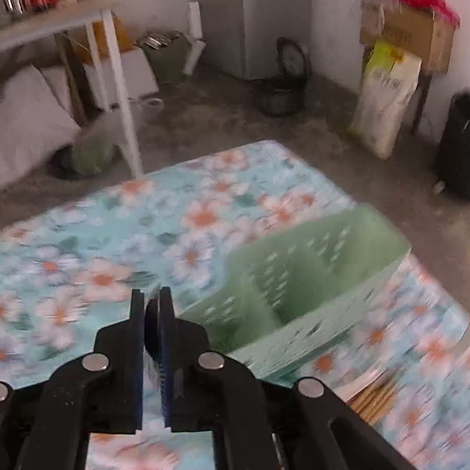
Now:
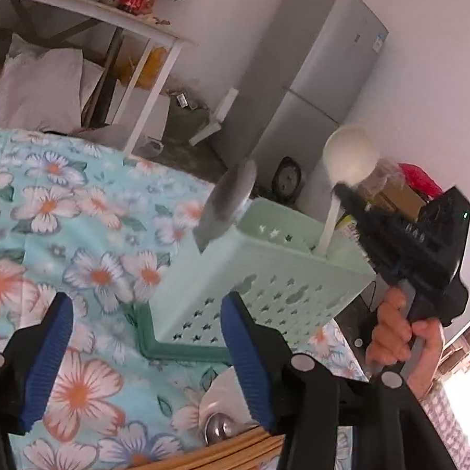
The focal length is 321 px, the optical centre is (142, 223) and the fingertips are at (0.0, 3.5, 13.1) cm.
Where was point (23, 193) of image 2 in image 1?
[36, 313]
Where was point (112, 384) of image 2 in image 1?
[170, 461]
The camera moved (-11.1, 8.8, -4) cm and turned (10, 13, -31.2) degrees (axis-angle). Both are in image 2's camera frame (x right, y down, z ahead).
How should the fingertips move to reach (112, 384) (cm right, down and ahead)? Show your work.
In image 1: (170, 461)
Lens distortion: too large to triangulate
Depth by eye ≈ 20.2 cm
Right of the camera ≈ -2.1 cm
Down from the camera ≈ 11.2 cm
From the fingertips = (right, down, depth) − fingertips = (-2.1, 11.2, 20.2) − (0.0, 3.5, 13.1) = (-2.1, 7.7, 7.1) cm
Would closing now pinch that exact spot? no
